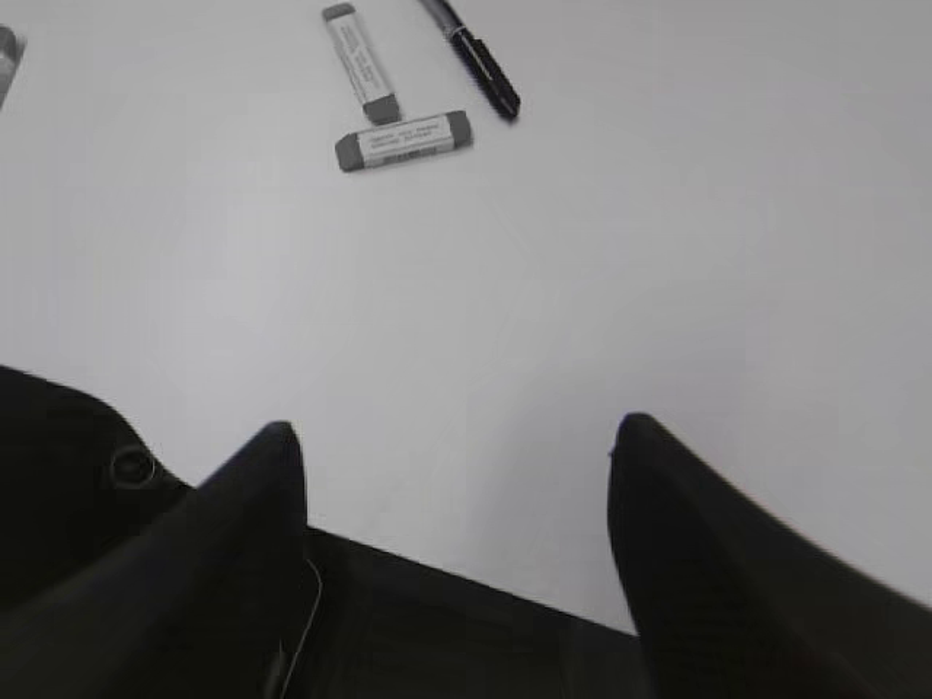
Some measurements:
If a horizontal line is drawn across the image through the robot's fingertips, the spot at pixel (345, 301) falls above it.
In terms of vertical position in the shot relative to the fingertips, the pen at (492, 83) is further up.
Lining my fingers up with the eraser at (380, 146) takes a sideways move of 3.4cm to the left.
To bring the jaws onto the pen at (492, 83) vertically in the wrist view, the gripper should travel 3.5cm up.
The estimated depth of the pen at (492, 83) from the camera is 34.8cm.
